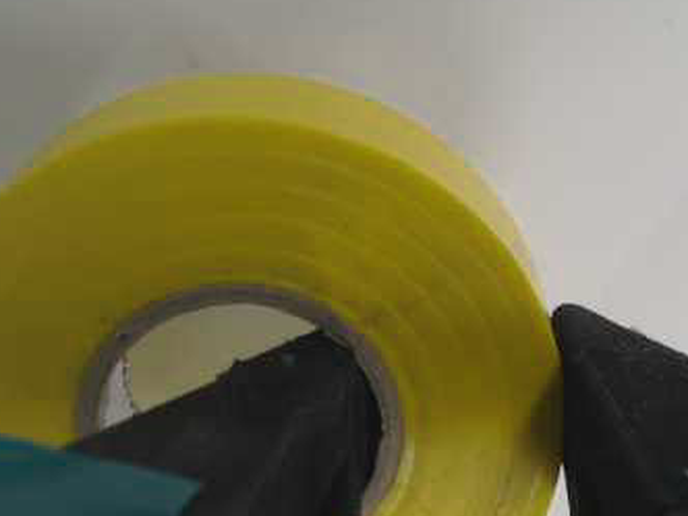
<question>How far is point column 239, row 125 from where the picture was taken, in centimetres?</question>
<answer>Point column 239, row 125 is at a depth of 13.2 cm.</answer>
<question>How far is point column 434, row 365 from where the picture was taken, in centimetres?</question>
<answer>Point column 434, row 365 is at a depth of 14.3 cm.</answer>
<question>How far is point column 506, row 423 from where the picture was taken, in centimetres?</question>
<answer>Point column 506, row 423 is at a depth of 14.7 cm.</answer>
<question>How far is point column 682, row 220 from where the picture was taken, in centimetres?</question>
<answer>Point column 682, row 220 is at a depth of 18.2 cm.</answer>
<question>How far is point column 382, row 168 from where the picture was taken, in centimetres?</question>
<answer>Point column 382, row 168 is at a depth of 13.4 cm.</answer>
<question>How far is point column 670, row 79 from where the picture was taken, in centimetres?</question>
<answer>Point column 670, row 79 is at a depth of 17.6 cm.</answer>
